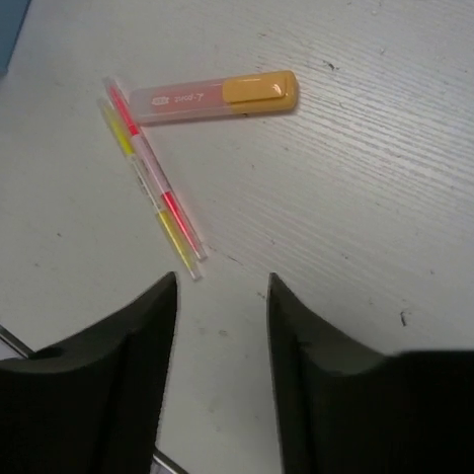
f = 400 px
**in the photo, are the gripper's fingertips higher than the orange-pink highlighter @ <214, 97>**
No.

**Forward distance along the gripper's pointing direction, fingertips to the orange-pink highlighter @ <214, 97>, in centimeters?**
15 cm along the approach axis.

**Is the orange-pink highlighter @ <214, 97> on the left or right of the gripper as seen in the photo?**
My answer: left.

